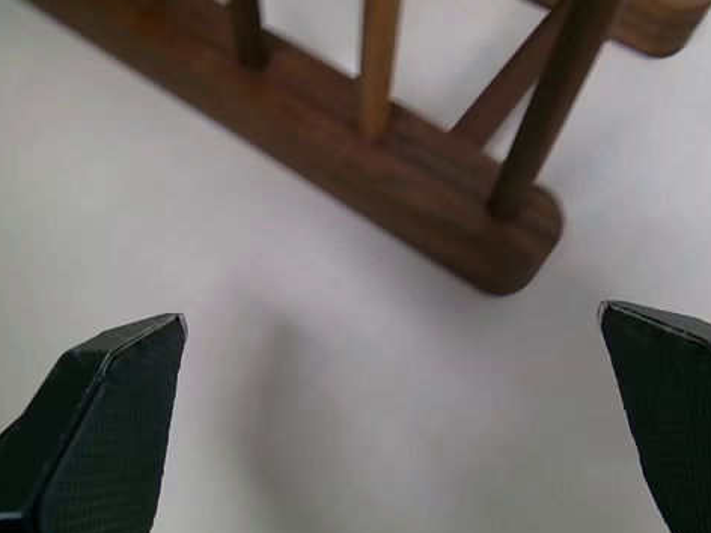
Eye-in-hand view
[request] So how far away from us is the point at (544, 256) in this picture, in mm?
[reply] 146 mm
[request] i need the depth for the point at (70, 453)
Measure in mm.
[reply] 60 mm
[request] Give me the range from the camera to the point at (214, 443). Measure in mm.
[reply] 133 mm
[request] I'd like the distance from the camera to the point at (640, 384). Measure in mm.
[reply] 90 mm
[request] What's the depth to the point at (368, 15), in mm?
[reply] 127 mm
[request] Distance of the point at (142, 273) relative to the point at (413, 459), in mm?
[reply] 83 mm
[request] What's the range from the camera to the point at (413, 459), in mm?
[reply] 133 mm
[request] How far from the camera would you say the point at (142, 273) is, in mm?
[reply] 153 mm
